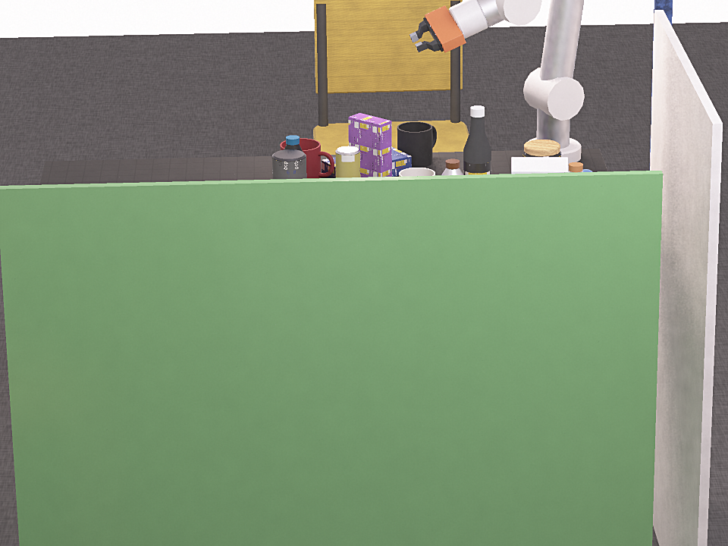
Taking depth into account, the mug near 417,142 and the box near 371,144 are 0.8 feet apart.
The range from the camera to the box near 371,144 is 19.2 feet.
The camera depth at the point at 566,150 is 19.9 feet.
Looking through the camera, the point at 296,139 is about 19.3 feet away.
Checking the point at 57,229 against the point at 346,10, the one with less depth is the point at 57,229.
The z-distance from the camera to the mug near 417,142 is 19.9 feet.
